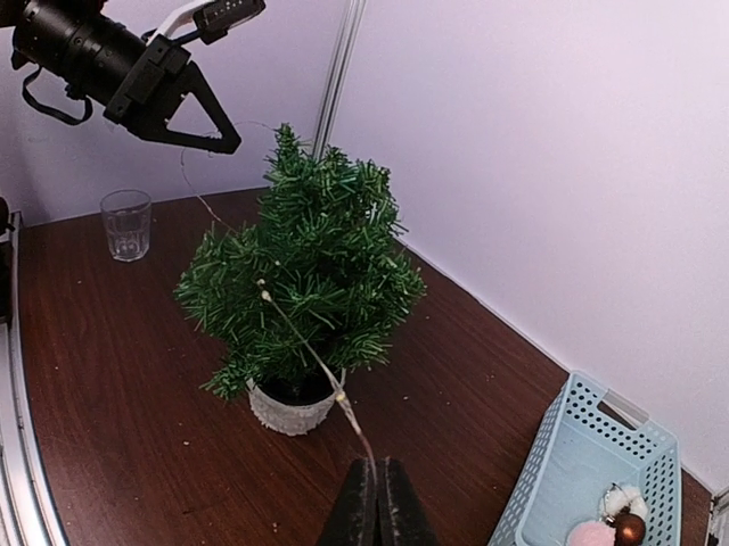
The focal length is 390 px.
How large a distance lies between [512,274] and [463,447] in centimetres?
35.7

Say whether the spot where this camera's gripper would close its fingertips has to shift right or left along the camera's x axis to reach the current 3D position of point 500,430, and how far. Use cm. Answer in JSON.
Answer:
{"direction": "right", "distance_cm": 17.0}

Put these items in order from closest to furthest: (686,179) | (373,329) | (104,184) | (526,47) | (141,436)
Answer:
(373,329) < (141,436) < (686,179) < (526,47) < (104,184)

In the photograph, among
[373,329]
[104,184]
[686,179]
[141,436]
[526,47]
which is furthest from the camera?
[104,184]

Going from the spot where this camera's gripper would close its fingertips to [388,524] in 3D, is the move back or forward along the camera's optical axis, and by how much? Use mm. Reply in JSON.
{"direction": "back", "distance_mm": 28}

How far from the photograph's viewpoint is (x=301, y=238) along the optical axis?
0.24 m

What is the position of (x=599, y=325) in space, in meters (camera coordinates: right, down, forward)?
(0.388, 0.094, 0.570)

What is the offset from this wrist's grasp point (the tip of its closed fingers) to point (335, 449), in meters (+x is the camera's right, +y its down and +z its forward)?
(-0.039, 0.138, 0.291)

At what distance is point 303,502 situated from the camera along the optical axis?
0.32 m

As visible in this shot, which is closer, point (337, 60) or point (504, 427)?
point (504, 427)

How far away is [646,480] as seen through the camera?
1.288 feet

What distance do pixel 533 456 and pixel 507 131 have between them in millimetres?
519

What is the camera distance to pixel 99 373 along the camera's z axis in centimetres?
35.9

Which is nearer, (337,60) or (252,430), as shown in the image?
(252,430)

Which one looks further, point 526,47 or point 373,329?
point 526,47

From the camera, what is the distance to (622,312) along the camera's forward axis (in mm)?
536

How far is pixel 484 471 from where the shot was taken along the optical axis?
39.9 cm

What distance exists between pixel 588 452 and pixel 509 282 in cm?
33.8

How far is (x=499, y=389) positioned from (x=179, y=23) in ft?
1.87

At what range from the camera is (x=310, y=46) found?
0.78 m

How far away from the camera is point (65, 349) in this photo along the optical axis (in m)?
0.36

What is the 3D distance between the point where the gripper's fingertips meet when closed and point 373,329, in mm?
186

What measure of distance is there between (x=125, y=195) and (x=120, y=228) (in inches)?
2.81

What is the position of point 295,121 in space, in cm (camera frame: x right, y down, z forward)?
(-18.1, -36.4, 88.1)

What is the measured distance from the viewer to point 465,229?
728mm

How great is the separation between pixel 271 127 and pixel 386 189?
0.65 metres

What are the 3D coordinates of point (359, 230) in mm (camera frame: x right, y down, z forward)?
(-8, -29, 279)
